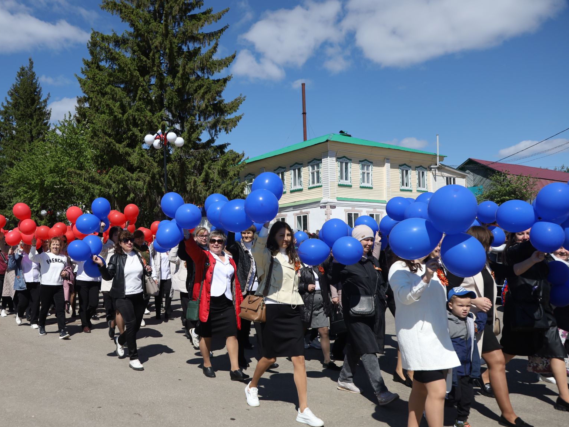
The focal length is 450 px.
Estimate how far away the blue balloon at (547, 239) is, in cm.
413.7
